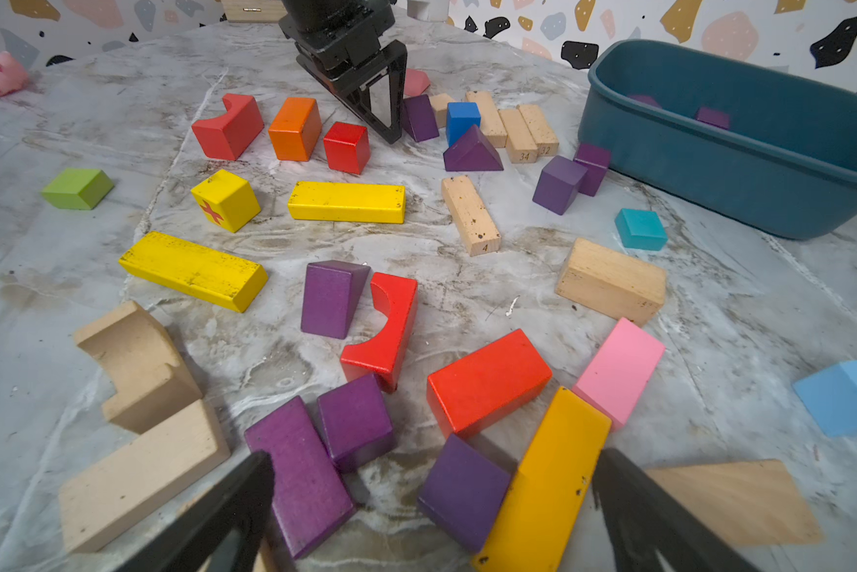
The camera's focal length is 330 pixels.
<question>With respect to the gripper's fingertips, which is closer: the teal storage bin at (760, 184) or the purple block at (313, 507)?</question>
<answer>purple block</answer>
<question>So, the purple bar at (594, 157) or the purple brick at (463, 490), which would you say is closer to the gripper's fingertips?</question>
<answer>purple brick</answer>
